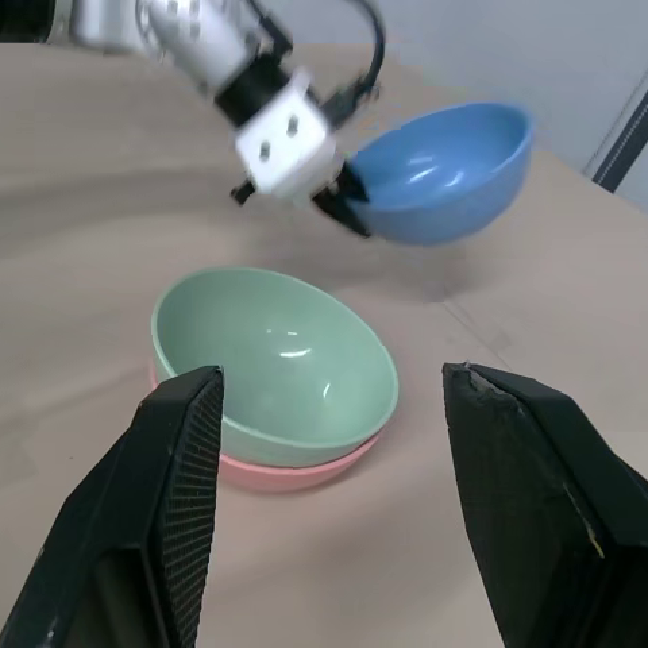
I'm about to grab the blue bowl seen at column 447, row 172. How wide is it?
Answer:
11.8 centimetres.
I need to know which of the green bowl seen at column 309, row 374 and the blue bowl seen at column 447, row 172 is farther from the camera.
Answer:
The blue bowl.
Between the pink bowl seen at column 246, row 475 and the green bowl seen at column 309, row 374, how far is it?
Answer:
9.8 centimetres.
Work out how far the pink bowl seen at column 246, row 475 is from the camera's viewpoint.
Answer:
26.7 centimetres.
